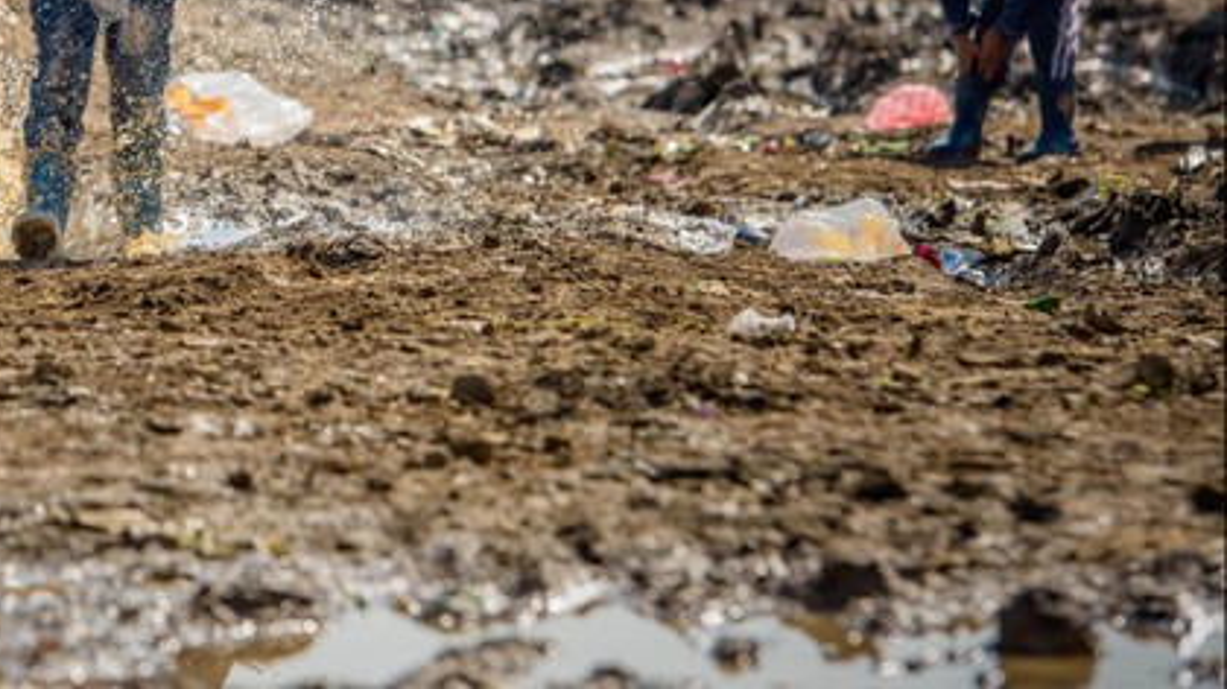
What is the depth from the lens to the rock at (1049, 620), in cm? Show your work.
Opposite edges: (995, 633), (1092, 633)
Actual span across the line of sight ≈ 14.1 cm
Apparent span = 1092 - 995 = 97 px
Focal length ≈ 6040 px
Depth = focal length · actual span / apparent span = 6040 · 14.1 / 97 = 878.0 cm
